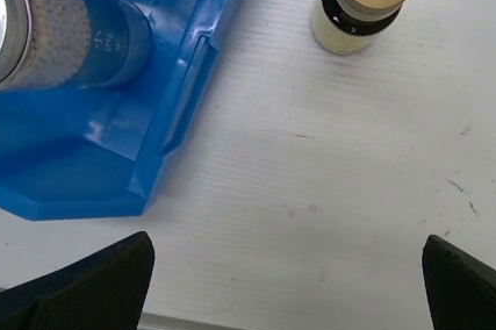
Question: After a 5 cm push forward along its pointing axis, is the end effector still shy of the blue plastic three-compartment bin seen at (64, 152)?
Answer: yes

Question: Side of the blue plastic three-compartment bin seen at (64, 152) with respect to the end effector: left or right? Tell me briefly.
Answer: The blue plastic three-compartment bin seen at (64, 152)? left.

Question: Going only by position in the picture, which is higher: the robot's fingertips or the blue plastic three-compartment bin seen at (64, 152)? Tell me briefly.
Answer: The blue plastic three-compartment bin seen at (64, 152) is higher in the picture.

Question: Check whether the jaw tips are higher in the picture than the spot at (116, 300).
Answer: Yes.

